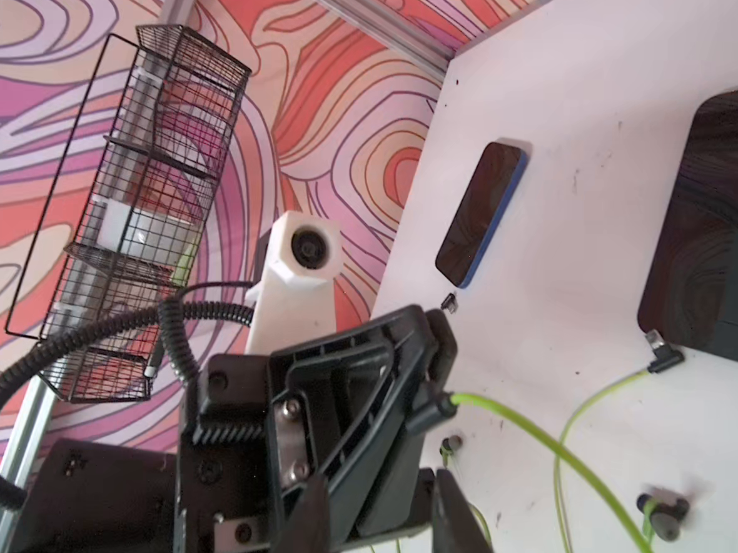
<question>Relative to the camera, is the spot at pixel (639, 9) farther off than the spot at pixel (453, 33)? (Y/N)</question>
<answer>N</answer>
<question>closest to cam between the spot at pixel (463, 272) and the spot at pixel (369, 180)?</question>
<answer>The spot at pixel (463, 272)</answer>
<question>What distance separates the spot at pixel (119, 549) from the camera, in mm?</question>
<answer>Roughly 186mm</answer>
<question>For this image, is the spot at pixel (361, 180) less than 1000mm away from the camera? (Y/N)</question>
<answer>Y</answer>
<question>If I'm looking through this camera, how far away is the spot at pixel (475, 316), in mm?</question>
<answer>Roughly 424mm</answer>
